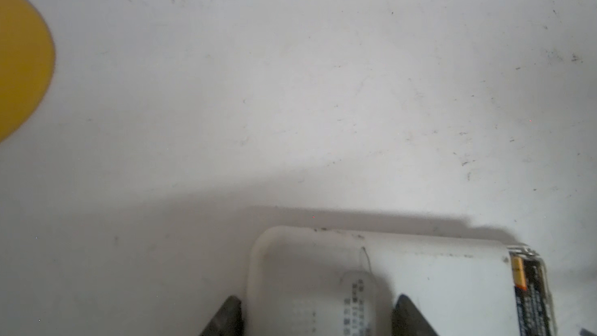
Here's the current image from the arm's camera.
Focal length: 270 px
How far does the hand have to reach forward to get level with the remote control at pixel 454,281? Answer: Approximately 0.011m.
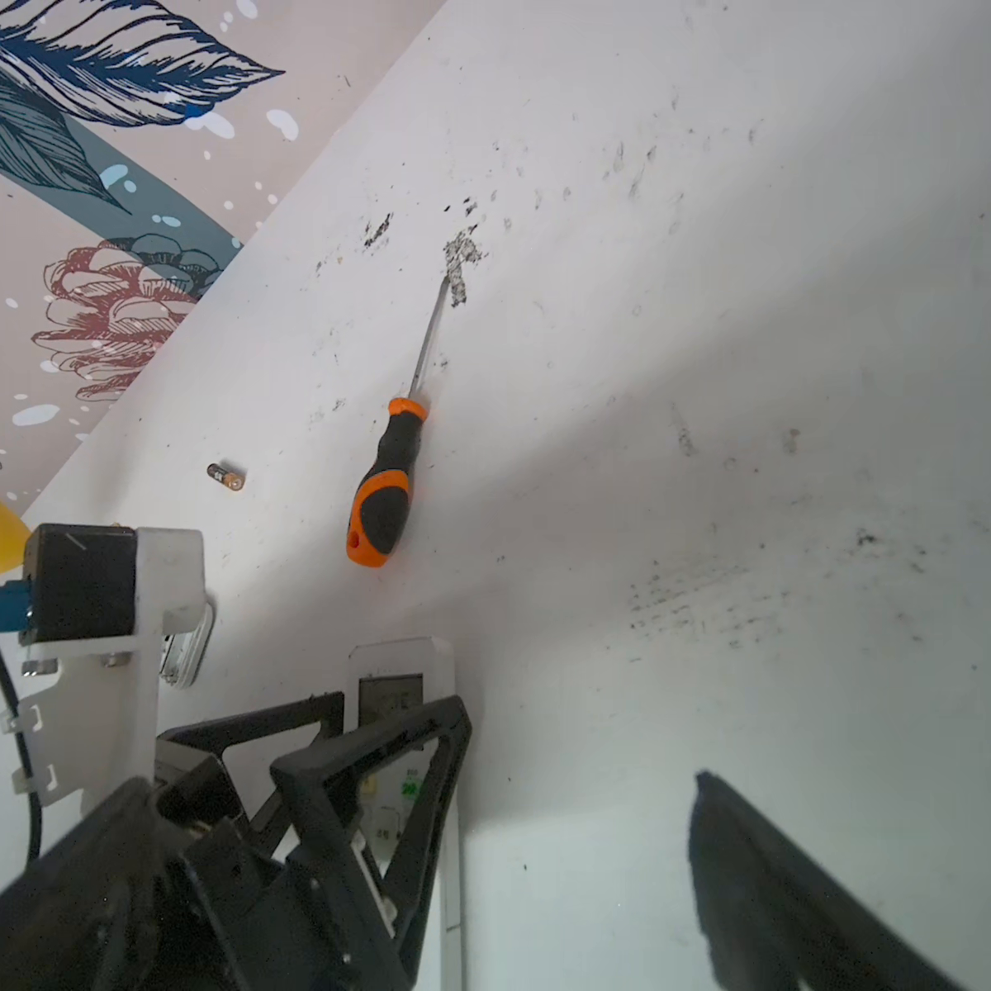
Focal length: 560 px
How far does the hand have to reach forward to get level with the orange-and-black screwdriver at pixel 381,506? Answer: Approximately 0.168m.
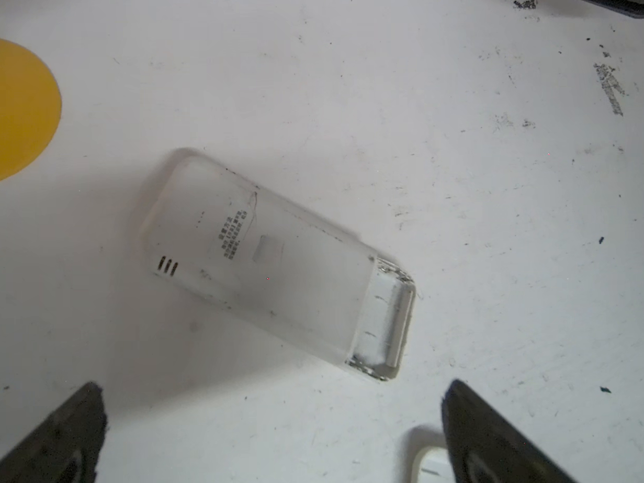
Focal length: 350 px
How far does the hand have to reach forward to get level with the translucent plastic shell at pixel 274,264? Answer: Approximately 0.068m.
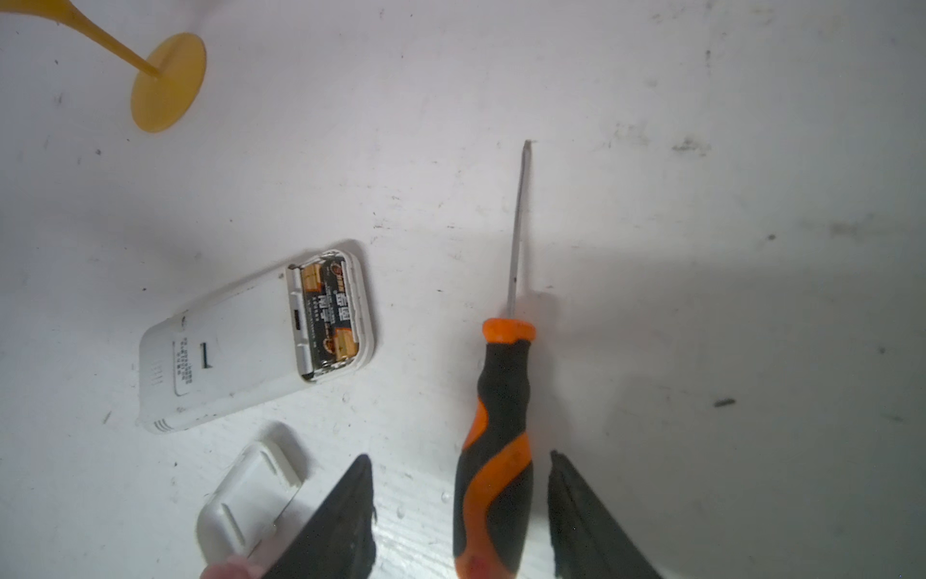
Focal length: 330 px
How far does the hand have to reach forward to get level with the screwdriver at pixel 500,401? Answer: Approximately 0.020m.
